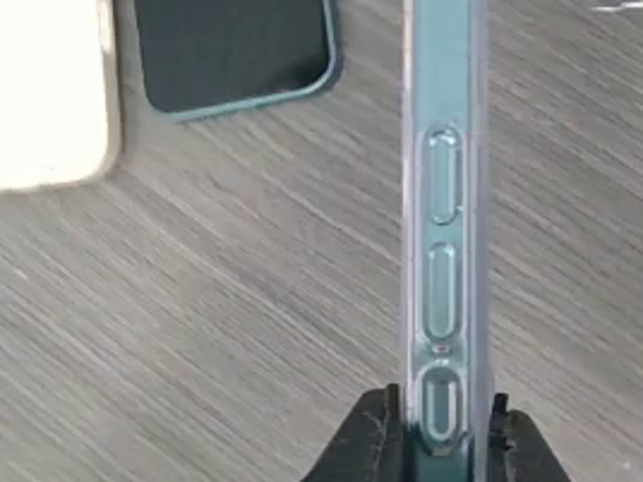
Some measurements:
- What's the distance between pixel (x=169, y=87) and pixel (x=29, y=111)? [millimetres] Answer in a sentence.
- A string stretched from pixel (x=169, y=87) to pixel (x=29, y=111) would measure 57 mm.
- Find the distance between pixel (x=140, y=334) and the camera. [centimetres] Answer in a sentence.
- The camera sees pixel (x=140, y=334) at a depth of 38 cm.
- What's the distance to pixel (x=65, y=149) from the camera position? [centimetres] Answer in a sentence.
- The estimated depth of pixel (x=65, y=149) from the camera is 39 cm.
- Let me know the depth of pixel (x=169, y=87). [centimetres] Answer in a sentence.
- From the viewpoint of this photo, pixel (x=169, y=87) is 37 cm away.
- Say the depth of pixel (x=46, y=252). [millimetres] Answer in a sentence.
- Pixel (x=46, y=252) is at a depth of 392 mm.
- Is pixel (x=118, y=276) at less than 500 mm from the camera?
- yep
